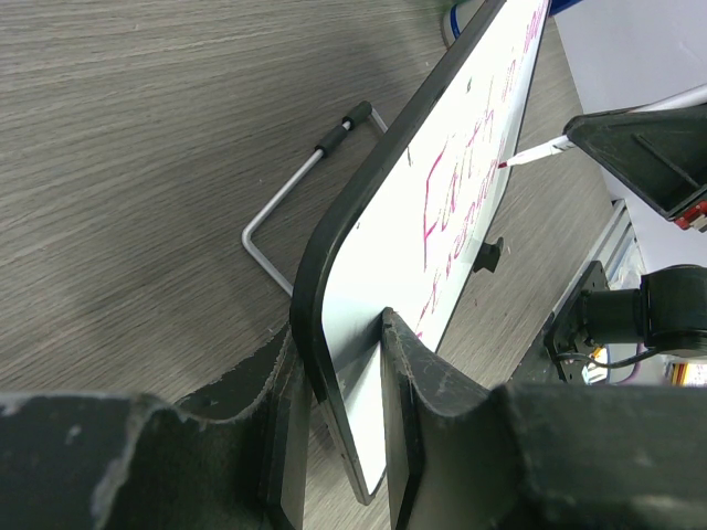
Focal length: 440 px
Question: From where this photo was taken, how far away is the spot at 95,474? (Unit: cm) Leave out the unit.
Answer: 3.0

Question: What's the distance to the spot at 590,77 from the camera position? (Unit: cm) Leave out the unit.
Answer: 64.2

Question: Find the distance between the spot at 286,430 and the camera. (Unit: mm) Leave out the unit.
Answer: 83

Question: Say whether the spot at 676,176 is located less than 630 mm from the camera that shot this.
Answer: yep

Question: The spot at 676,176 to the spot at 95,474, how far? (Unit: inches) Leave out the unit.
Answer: 12.7

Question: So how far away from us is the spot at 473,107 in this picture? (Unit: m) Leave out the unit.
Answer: 0.175

